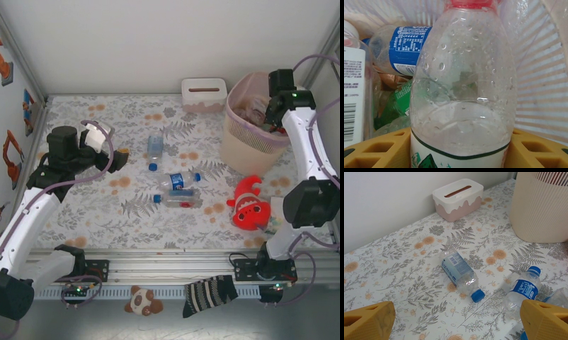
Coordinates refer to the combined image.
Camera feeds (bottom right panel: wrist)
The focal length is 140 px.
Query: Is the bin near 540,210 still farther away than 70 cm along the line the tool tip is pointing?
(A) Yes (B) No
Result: (B)
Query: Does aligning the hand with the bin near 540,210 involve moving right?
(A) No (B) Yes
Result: (B)
